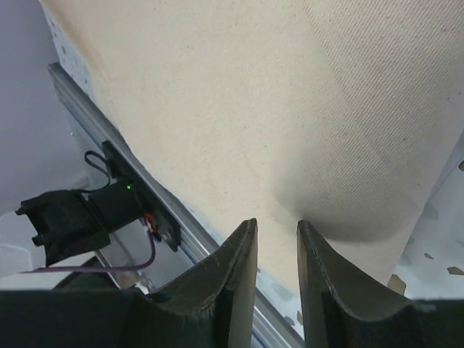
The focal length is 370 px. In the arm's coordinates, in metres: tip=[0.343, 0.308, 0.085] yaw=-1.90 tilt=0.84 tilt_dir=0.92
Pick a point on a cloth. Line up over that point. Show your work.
Cloth: at (287, 86)
Going straight down, the gripper lands at: (296, 215)
Offset right in the picture ≈ -0.007 m
Offset up in the picture ≈ 0.054 m
Picture right, in the arm's axes = (cos(yaw), sin(yaw)) = (cos(-1.90), sin(-1.90)) = (-0.323, -0.946)
Picture up, in the arm's axes = (-sin(yaw), cos(yaw)) = (0.946, -0.323)
Move = offset right · picture right + offset up · picture up = -0.007 · (-0.323, -0.946) + 0.054 · (0.946, -0.323) = (0.053, -0.011) m
Goal = tip + move = (0.343, 0.308) + (0.053, -0.011) = (0.396, 0.297) m
Length of the move = √(0.053² + (-0.011)²) = 0.054 m
Already lined up (within 0.02 m)? 0.054 ≥ 0.02, so no
